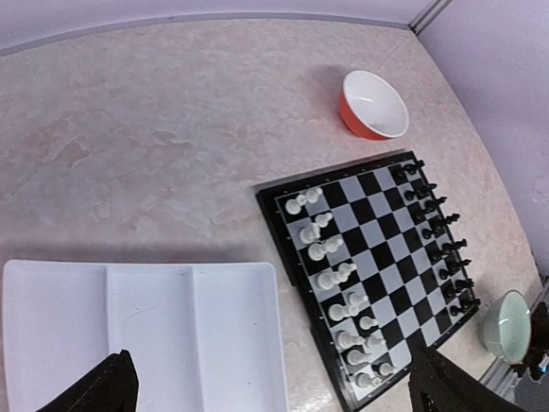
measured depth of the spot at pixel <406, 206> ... 0.455 m
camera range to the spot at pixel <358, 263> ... 0.391 m
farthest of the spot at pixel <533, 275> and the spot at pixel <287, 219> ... the spot at pixel <533, 275>
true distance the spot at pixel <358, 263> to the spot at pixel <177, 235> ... 0.213 m
